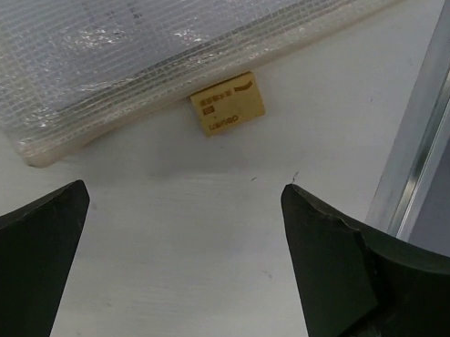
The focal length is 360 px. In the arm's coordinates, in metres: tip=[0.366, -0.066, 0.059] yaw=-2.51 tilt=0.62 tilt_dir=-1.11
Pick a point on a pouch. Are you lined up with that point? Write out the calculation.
Pouch: pixel (161, 28)
Spot straight below the gripper: (177, 160)
Offset right in the image: about -0.007 m
Offset up in the image: about 0.066 m
Image right, in the arm's axes = (cos(yaw), sin(yaw)) = (cos(-2.51), sin(-2.51)) = (-0.807, -0.590)
Image up, in the arm's axes = (-sin(yaw), cos(yaw)) = (0.590, -0.807)
Move = offset right * image right + offset up * image up = -0.007 * (-0.807, -0.590) + 0.066 * (0.590, -0.807) = (0.045, -0.049) m
Goal = tip + move = (0.366, -0.066) + (0.045, -0.049) = (0.411, -0.115) m
Length of the move = sqrt(0.045^2 + (-0.049)^2) = 0.067 m
Lined up (within 0.02 m)? 0.067 >= 0.02, so no
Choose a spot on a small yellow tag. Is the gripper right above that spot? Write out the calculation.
Small yellow tag: pixel (226, 103)
Spot straight below the gripper: (177, 160)
Offset right in the image: about 0.022 m
Offset up in the image: about 0.032 m
Image right, in the arm's axes = (cos(yaw), sin(yaw)) = (cos(-2.51), sin(-2.51)) = (-0.807, -0.590)
Image up, in the arm's axes = (-sin(yaw), cos(yaw)) = (0.590, -0.807)
Move = offset right * image right + offset up * image up = 0.022 * (-0.807, -0.590) + 0.032 * (0.590, -0.807) = (0.001, -0.039) m
Goal = tip + move = (0.366, -0.066) + (0.001, -0.039) = (0.367, -0.105) m
Length of the move = sqrt(0.001^2 + (-0.039)^2) = 0.039 m
Lined up (within 0.02 m)? 0.039 >= 0.02, so no
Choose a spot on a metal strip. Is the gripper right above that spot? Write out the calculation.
Metal strip: pixel (426, 136)
Spot straight below the gripper: (177, 160)
Offset right in the image: about 0.149 m
Offset up in the image: about 0.010 m
Image right, in the arm's axes = (cos(yaw), sin(yaw)) = (cos(-2.51), sin(-2.51)) = (-0.807, -0.590)
Image up, in the arm's axes = (-sin(yaw), cos(yaw)) = (0.590, -0.807)
Move = offset right * image right + offset up * image up = 0.149 * (-0.807, -0.590) + 0.010 * (0.590, -0.807) = (-0.114, -0.096) m
Goal = tip + move = (0.366, -0.066) + (-0.114, -0.096) = (0.252, -0.162) m
Length of the move = sqrt((-0.114)^2 + (-0.096)^2) = 0.149 m
Lined up (within 0.02 m)? 0.149 >= 0.02, so no
